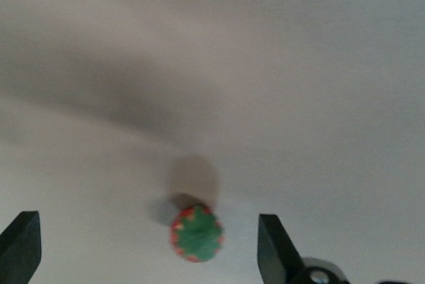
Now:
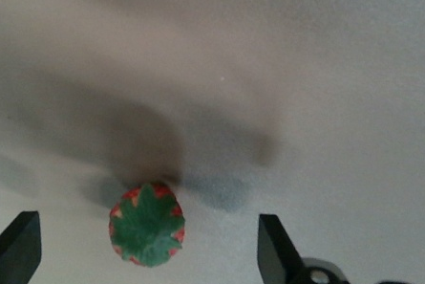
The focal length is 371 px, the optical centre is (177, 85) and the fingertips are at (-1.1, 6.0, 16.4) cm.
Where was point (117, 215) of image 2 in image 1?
[178, 228]
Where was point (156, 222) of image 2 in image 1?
[205, 231]
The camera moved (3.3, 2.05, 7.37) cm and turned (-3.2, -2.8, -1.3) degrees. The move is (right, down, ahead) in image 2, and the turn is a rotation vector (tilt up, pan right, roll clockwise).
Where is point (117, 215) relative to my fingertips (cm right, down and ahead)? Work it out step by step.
Match in image 1: (178, 228)
Lens distortion: small
Corrected for the turn = (178, 228) rotated by (3.2, 2.8, 1.3) degrees = (193, 205)
Disparity in x = 193 - 117 = 76 px
Pixels from centre = 193 - 177 = 16 px
Depth = (focal length * move right - pixels from centre * move ahead) / disparity = (371 * 3.3 - 16 * 7.37) / 76 = (1224.3 - 117.92) / 76 = 1106.38 / 76 = 14.6 cm
Right of the camera = (x - centre x) * depth / focal length = (117 - 177) * 14.6 / 371 = -2.4 cm
Down from the camera = (y - centre y) * depth / focal length = (215 - 85) * 14.6 / 371 = 5.1 cm
From the fingertips = (right, down, depth) - fingertips = (-2.4, 5.1, 14.6) - (-1.1, 6.0, 16.4) = (-1.3, -0.9, -1.8) cm
Between the fingers? maybe
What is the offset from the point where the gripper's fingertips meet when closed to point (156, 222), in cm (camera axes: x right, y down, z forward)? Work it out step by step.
Match in image 1: (205, 231)
Lens distortion: small
Corrected for the turn = (205, 231) rotated by (3.2, 2.8, 1.3) degrees = (220, 209)
Disparity in x = 220 - 156 = 64 px
Pixels from centre = 220 - 177 = 43 px
Depth = (focal length * move right - pixels from centre * move ahead) / disparity = (371 * 3.3 - 43 * 7.37) / 64 = (1224.3 - 316.91) / 64 = 907.39 / 64 = 14.2 cm
Right of the camera = (x - centre x) * depth / focal length = (156 - 177) * 14.2 / 371 = -0.8 cm
Down from the camera = (y - centre y) * depth / focal length = (222 - 85) * 14.2 / 371 = 5.2 cm
From the fingertips = (right, down, depth) - fingertips = (-0.8, 5.2, 14.2) - (-1.1, 6.0, 16.4) = (0.3, -0.8, -2.2) cm
Between the fingers? maybe
